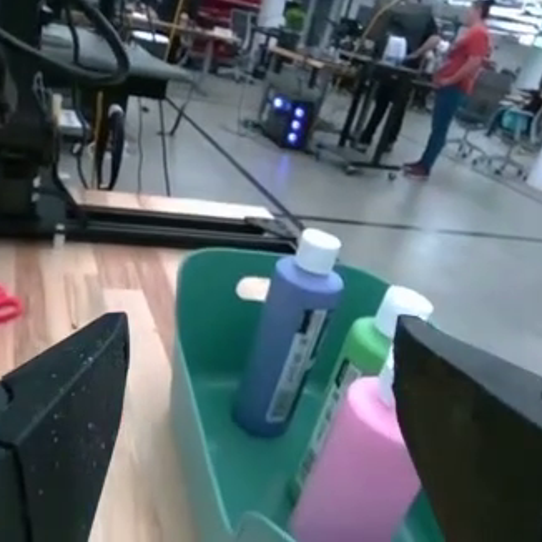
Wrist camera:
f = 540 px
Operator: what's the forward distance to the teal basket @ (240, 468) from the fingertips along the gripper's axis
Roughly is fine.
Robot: Moving straight along its axis, the tool tip reaches the level of the teal basket @ (240, 468) after 21 centimetres.
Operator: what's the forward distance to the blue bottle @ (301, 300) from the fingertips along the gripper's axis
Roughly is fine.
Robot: Moving straight along its axis, the tool tip reaches the level of the blue bottle @ (301, 300) after 23 centimetres.
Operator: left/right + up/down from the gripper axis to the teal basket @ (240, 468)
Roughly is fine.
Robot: The in-plane displacement from the gripper axis to the teal basket @ (240, 468) amounts to 1 centimetre right and 23 centimetres down.
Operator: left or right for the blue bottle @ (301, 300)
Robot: In this image, the blue bottle @ (301, 300) sits on the gripper's right.
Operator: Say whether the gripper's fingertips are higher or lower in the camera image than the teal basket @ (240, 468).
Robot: The gripper's fingertips are higher in the camera image.
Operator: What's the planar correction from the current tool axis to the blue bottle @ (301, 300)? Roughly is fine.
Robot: The in-plane displacement from the gripper axis to the blue bottle @ (301, 300) amounts to 5 centimetres right and 11 centimetres down.
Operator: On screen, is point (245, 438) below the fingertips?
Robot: Yes.
